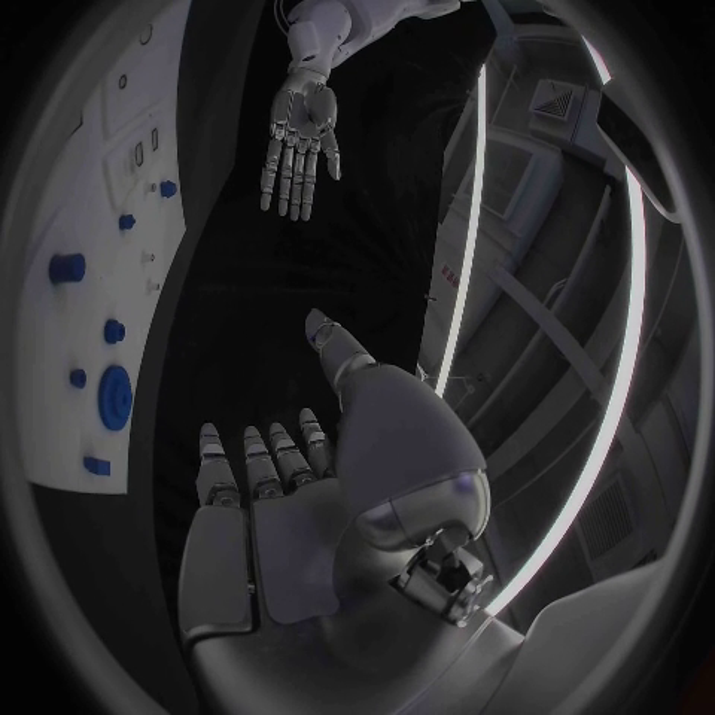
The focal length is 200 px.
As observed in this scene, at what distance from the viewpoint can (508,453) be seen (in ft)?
4.96
